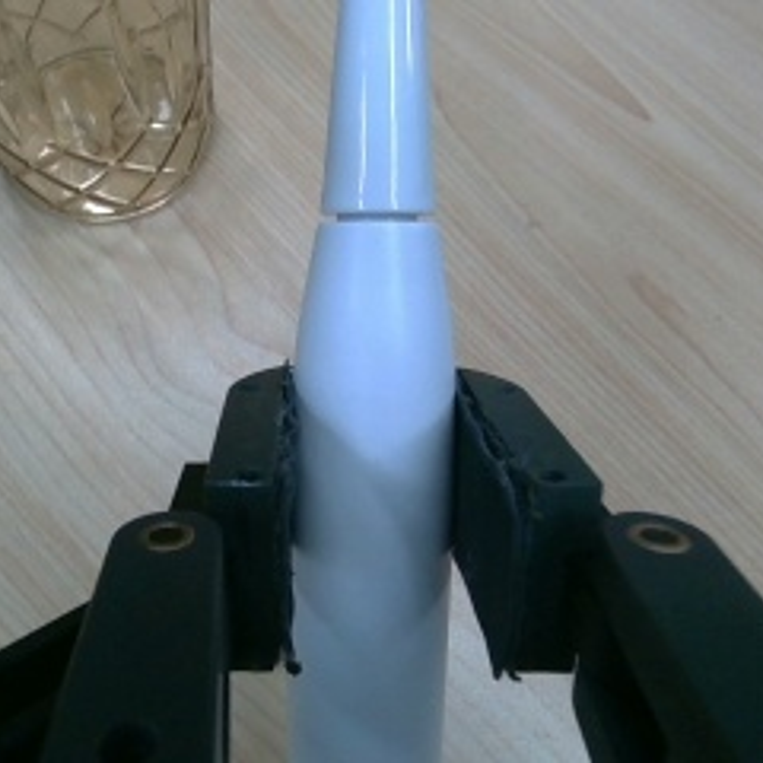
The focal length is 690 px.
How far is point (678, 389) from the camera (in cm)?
20.9
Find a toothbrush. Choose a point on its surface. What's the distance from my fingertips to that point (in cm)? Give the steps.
Where the fingertips would meet: at (365, 421), depth ≈ 11.2 cm
Toothbrush: at (373, 370), depth ≈ 8.8 cm
Ahead = object depth - fingertip depth = 8.8 - 11.2 = -2.4 cm
Right of the fingertips ≈ -0.1 cm
Down from the fingertips ≈ -0.8 cm
Straight-line distance = √(ahead² + right² + down²) = √((-2.4)² + (-0.1)² + (-0.8)²) = 2.5 cm
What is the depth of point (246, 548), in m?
0.075
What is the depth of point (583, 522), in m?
0.072
